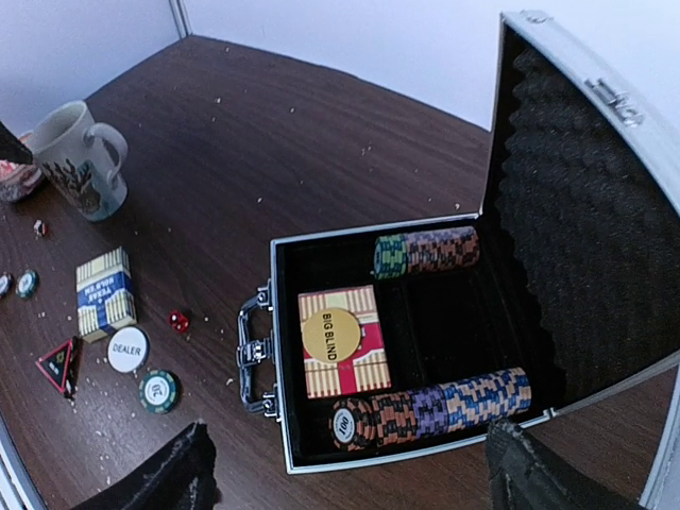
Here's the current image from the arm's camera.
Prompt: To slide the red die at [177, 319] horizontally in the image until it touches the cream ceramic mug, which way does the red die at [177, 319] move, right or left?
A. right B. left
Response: B. left

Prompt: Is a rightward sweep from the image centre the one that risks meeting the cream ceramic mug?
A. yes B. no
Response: B. no

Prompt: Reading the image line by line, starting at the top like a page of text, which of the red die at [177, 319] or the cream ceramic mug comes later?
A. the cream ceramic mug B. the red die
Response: B. the red die

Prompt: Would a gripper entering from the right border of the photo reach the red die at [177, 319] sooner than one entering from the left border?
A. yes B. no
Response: B. no

